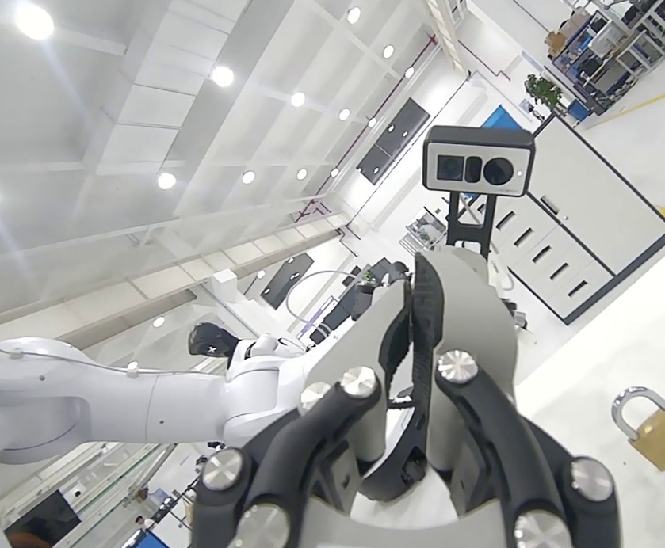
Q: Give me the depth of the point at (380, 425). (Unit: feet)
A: About 0.3 feet from the camera.
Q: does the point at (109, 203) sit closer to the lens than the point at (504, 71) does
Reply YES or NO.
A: YES
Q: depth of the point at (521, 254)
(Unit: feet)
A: Close to 6.3 feet.
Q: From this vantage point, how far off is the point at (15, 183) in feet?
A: About 11.6 feet.
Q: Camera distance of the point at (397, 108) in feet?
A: The depth is 20.6 feet.
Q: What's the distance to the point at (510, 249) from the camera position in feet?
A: 6.4 feet or so.
